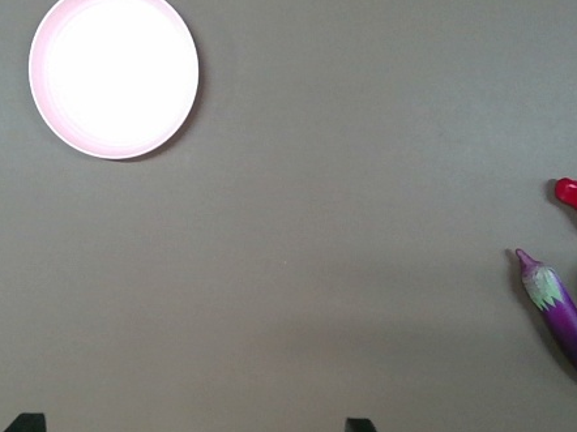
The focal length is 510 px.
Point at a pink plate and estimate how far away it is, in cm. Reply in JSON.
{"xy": [114, 69], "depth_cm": 59.7}
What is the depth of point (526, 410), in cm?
65.1
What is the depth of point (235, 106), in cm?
60.7
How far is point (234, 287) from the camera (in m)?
0.639
